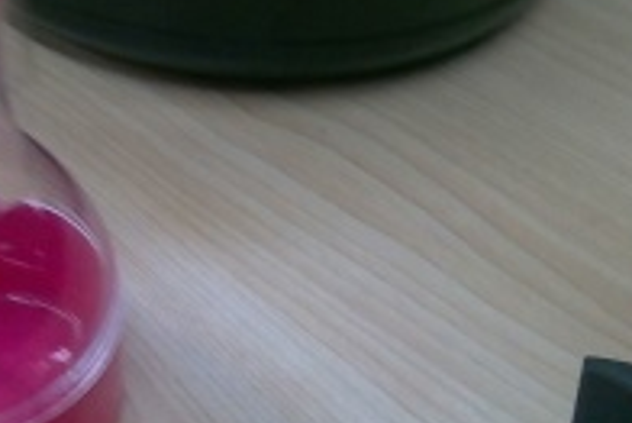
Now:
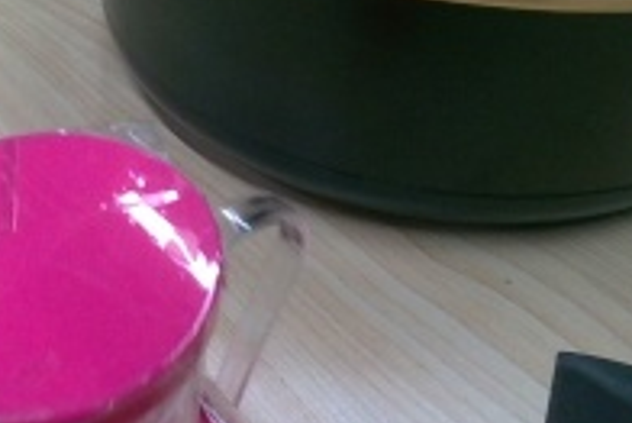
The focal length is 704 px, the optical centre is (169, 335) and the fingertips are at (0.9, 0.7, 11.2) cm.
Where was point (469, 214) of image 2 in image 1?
[279, 66]
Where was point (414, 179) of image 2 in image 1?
[221, 30]
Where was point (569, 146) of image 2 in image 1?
out of view
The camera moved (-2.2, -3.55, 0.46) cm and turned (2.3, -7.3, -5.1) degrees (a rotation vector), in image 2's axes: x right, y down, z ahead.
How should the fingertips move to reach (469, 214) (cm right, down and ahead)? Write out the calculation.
Same point in image 1: (279, 66)
Lens distortion: small
With the camera's turn undone = (279, 66) rotated by (-2.3, 7.3, 5.1) degrees = (394, 105)
Disparity in y = 105 - 214 = -109 px
Pixels from centre = 105 - 335 = -230 px
Depth = (focal length × move down - pixels from centre × move ahead) / disparity = (704 × (-3.55) - (-230) × 0.46) / (-109) = (-2499.2 - (-105.8)) / (-109) = -2393.4 / (-109) = 22.0 cm
Right of the camera = (x - centre x) × depth / focal length = (469 - 169) × 22.0 / 704 = 9.4 cm
Down from the camera = (y - centre y) × depth / focal length = (214 - 335) × 22.0 / 704 = -3.8 cm
Offset = (right, down, depth) - fingertips = (9.4, -3.8, 22.0) - (0.9, 0.7, 11.2) = (8.5, -4.5, 10.8) cm
Between the fingers? no
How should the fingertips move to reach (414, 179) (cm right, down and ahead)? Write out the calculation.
Same point in image 1: (221, 30)
Lens distortion: small
With the camera's turn undone = (221, 30) rotated by (-2.3, 7.3, 5.1) degrees = (337, 67)
Disparity in y = 67 - 179 = -112 px
Pixels from centre = 67 - 335 = -268 px
Depth = (focal length × move down - pixels from centre × move ahead) / disparity = (704 × (-3.55) - (-268) × 0.46) / (-112) = (-2499.2 - (-123.28)) / (-112) = -2375.92 / (-112) = 21.2 cm
Right of the camera = (x - centre x) × depth / focal length = (414 - 169) × 21.2 / 704 = 7.4 cm
Down from the camera = (y - centre y) × depth / focal length = (179 - 335) × 21.2 / 704 = -4.7 cm
Offset = (right, down, depth) - fingertips = (7.4, -4.7, 21.2) - (0.9, 0.7, 11.2) = (6.5, -5.4, 10.0) cm
Between the fingers? no
